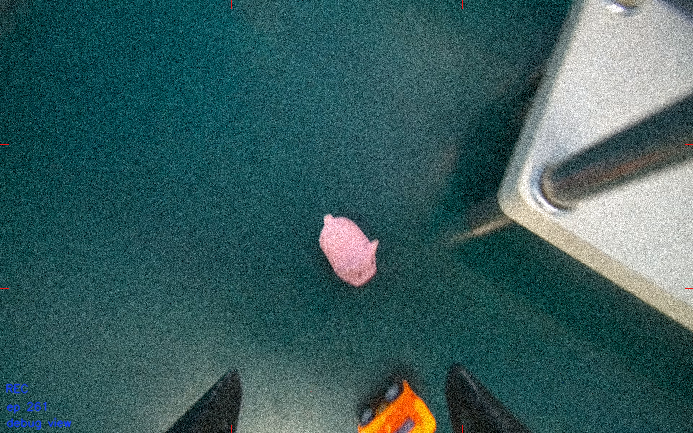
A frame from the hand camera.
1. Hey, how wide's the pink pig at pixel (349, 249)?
Roughly 1.2 in.
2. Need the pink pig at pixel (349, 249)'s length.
Probably 1.8 in.
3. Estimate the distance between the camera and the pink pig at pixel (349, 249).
Roughly 6.2 in.
